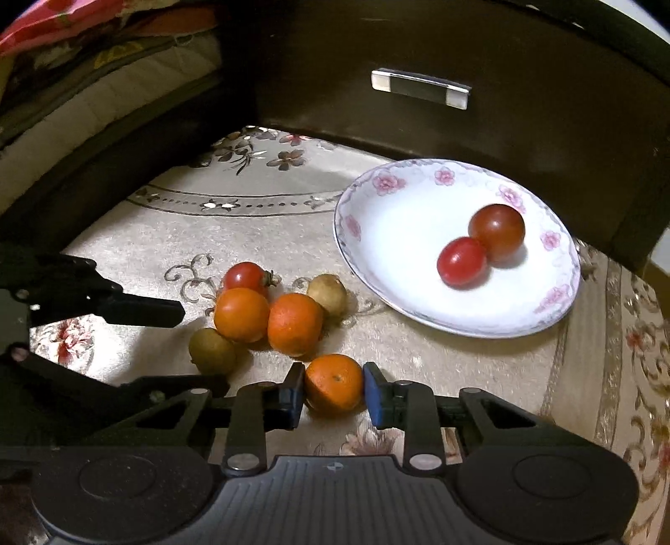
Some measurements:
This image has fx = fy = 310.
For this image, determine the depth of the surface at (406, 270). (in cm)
20.3
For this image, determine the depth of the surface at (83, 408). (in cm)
7.5
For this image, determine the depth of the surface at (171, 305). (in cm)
16.6
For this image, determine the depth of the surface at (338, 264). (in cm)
22.0
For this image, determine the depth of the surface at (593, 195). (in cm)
19.8
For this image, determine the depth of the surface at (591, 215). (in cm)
21.1
